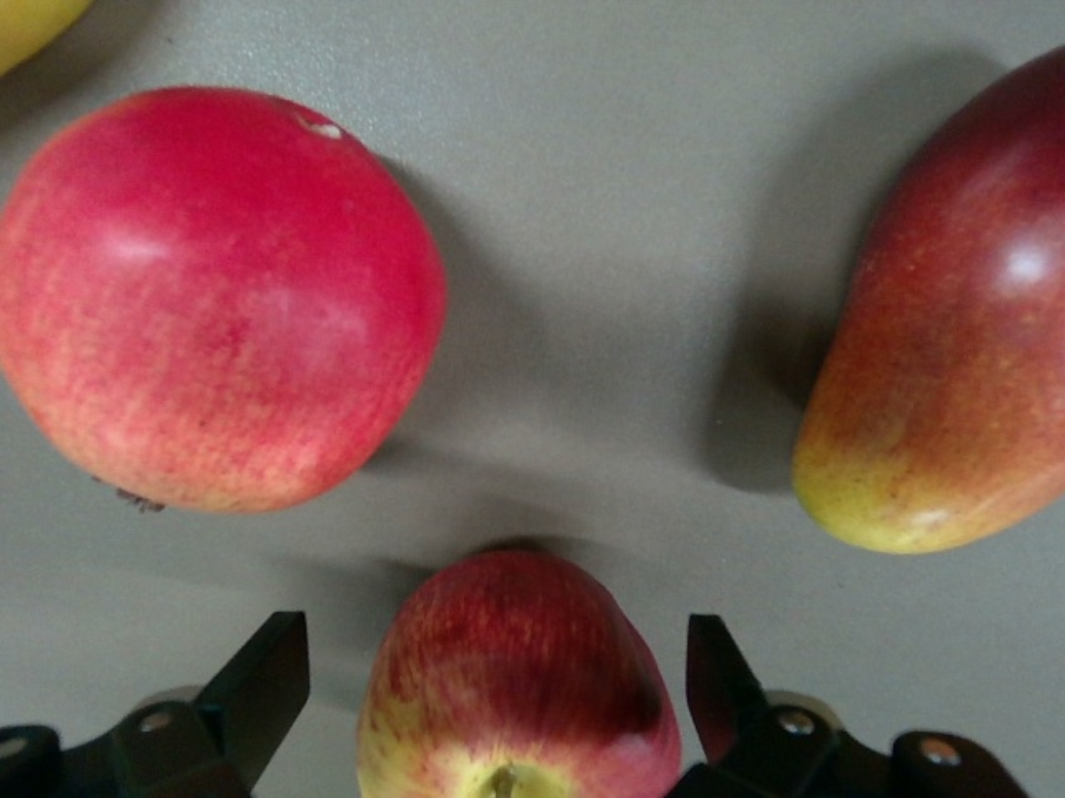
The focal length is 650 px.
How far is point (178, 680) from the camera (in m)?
0.191
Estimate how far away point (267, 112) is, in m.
0.105
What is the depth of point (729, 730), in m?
0.118
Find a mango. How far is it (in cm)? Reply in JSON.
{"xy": [949, 333], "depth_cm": 12.6}
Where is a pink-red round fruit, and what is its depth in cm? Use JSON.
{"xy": [218, 300], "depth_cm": 9.3}
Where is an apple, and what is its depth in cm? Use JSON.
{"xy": [518, 682], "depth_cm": 12.7}
